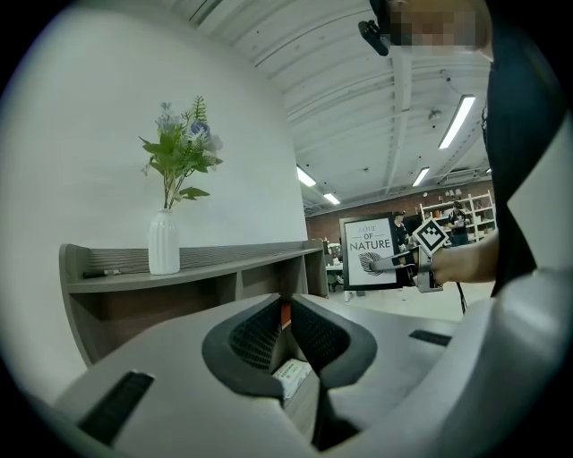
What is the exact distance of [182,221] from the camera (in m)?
0.304

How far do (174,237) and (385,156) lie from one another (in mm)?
3677

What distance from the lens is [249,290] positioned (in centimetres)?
44.5

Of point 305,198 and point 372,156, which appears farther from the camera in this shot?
point 305,198

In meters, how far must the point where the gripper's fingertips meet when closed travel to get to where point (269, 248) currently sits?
0.459

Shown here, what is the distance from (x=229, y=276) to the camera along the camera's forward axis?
0.958ft

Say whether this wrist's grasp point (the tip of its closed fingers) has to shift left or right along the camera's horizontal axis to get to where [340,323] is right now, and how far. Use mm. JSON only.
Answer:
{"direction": "right", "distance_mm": 22}

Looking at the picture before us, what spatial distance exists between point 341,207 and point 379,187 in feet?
4.624

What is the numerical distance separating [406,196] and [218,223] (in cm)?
552.1

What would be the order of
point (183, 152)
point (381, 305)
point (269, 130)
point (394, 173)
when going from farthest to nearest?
point (394, 173)
point (381, 305)
point (269, 130)
point (183, 152)

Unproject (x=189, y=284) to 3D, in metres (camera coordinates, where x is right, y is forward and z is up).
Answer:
(-0.250, 0.290, -0.145)

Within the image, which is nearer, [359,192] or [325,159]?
[325,159]

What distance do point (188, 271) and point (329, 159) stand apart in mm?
3024

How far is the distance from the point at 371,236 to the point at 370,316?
33.0cm

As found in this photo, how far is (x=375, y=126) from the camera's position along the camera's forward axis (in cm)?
167.1

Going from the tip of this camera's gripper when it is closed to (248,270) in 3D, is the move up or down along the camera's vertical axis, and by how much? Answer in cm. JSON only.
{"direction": "down", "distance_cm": 9.6}

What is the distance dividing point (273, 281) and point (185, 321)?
1.731 ft

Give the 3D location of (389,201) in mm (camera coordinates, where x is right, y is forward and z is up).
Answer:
(3525, 3909, 922)

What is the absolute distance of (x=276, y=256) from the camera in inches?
18.52

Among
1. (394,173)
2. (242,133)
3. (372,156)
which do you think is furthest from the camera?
(394,173)

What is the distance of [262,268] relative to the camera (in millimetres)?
520

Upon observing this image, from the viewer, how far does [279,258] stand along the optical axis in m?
0.407

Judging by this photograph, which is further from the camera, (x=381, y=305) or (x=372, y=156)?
(x=372, y=156)

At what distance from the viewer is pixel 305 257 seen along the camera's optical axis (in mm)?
803

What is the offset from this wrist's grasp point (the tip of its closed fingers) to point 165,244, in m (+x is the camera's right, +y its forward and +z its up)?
(-0.229, 0.087, 0.024)

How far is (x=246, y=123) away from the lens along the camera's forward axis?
1.900 ft

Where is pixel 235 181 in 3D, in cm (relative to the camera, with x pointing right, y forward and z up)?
(-19.2, 48.1, 18.1)
